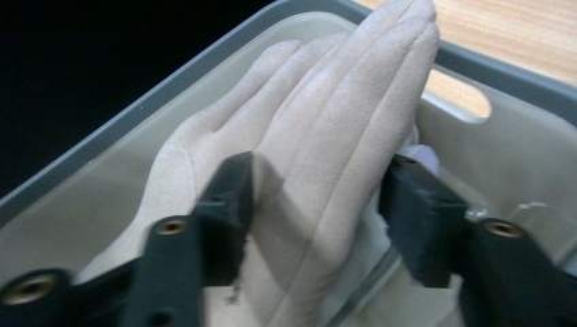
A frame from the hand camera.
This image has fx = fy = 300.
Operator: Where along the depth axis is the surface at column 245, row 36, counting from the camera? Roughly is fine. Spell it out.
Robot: Nineteen centimetres.
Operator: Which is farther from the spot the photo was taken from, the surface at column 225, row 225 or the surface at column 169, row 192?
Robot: The surface at column 169, row 192.
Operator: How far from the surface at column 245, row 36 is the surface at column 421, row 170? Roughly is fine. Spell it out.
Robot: Fifteen centimetres.
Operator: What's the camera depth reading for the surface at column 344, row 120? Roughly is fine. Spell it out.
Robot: Nine centimetres.
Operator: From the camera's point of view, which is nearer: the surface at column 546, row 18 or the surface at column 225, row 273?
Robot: The surface at column 225, row 273.
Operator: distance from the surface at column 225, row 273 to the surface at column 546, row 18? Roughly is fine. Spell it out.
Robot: Thirty centimetres.
